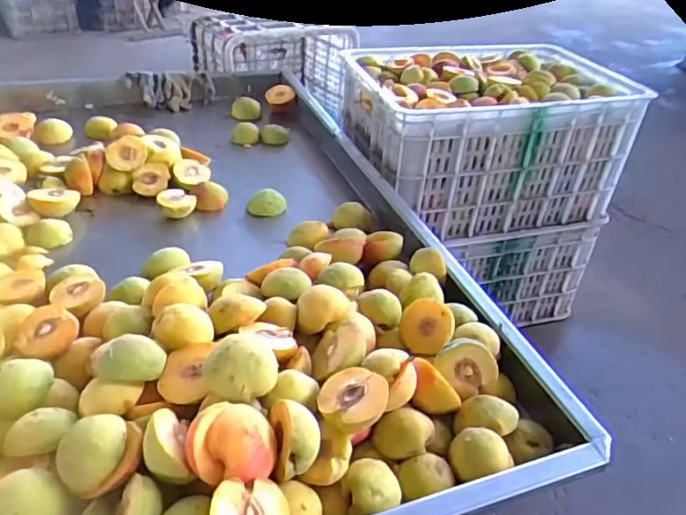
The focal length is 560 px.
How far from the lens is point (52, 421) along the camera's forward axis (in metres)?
0.474

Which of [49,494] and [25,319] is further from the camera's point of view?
[25,319]

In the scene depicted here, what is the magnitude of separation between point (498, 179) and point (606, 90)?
31.8cm

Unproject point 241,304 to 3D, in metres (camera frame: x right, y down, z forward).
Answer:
(-0.108, 0.050, 0.591)

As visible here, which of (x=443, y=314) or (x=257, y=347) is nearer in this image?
(x=257, y=347)

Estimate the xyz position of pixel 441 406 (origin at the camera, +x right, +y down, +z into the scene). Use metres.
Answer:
(0.096, 0.145, 0.545)

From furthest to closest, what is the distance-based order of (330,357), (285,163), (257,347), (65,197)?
(285,163), (65,197), (330,357), (257,347)

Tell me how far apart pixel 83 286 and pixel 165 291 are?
13.5 cm

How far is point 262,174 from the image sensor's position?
3.616 ft

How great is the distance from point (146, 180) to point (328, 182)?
0.345 metres

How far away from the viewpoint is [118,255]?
0.931m

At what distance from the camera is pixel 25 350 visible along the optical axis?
0.570 metres

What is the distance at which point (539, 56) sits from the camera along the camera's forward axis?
1.382 meters

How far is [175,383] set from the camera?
505mm

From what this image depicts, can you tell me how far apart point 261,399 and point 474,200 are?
0.752m

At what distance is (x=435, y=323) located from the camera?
63.2 centimetres

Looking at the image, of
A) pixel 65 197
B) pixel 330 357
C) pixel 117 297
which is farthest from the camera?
pixel 65 197

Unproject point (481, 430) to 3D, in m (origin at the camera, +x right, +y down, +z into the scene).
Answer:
(0.128, 0.159, 0.513)

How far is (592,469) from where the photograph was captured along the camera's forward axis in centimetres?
51.1

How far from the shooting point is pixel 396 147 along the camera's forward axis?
101.3 centimetres

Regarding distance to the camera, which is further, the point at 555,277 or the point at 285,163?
the point at 555,277

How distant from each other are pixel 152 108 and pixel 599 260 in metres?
2.074

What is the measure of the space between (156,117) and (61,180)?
37.6 cm
